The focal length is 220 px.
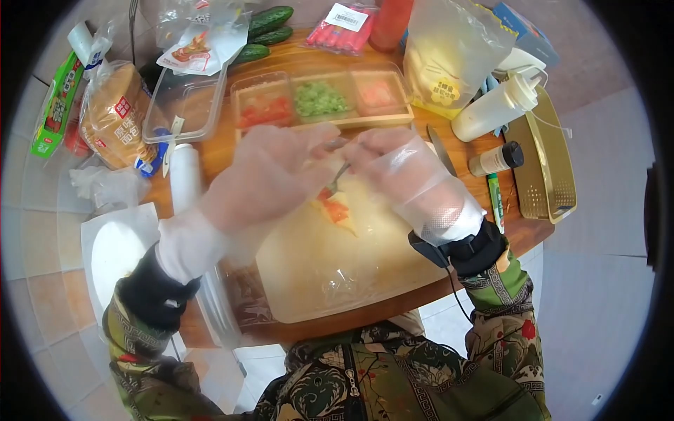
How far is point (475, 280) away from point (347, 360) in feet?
0.62

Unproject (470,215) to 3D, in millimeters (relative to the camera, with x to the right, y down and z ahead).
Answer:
(140, -2, 185)

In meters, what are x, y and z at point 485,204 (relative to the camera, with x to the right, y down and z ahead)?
(0.311, -0.026, 0.355)

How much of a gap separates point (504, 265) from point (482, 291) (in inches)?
1.76

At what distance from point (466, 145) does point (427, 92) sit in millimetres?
138

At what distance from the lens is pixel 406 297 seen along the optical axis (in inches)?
12.98

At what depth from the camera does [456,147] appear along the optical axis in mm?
350

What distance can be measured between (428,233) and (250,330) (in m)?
0.30

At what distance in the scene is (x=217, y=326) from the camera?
256mm

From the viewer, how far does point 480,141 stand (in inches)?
13.79

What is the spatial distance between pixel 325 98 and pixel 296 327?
362mm

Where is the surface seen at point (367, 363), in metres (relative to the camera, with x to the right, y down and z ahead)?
(0.045, 0.185, 0.225)

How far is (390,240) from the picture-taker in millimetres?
325

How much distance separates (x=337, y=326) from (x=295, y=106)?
0.36m

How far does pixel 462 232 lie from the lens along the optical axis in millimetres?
191

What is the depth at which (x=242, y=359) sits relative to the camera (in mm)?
956

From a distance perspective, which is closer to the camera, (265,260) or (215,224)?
(215,224)

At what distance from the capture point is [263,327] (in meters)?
0.30

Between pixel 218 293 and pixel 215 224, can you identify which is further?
pixel 218 293

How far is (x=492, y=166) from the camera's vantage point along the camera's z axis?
28.9 centimetres
